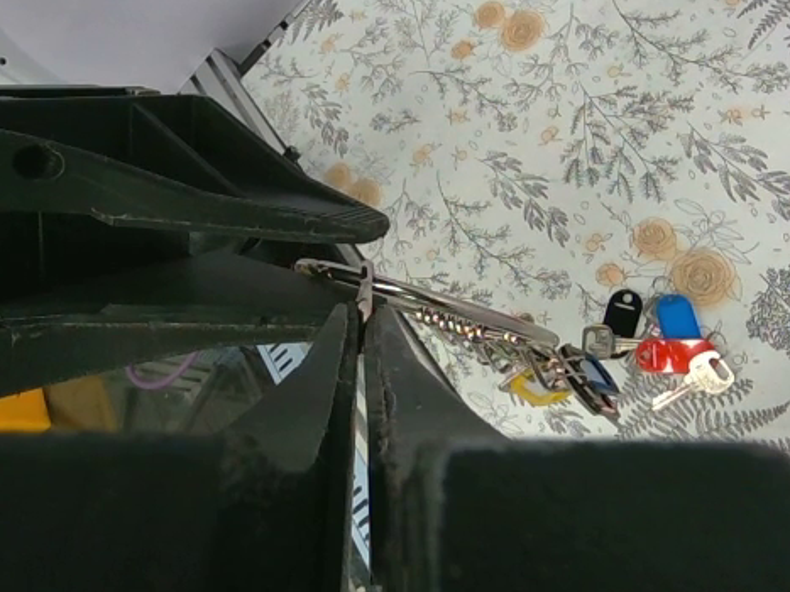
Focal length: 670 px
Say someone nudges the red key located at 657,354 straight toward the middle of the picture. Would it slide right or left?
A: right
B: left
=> B
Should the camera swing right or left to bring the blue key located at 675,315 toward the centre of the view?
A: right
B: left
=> A
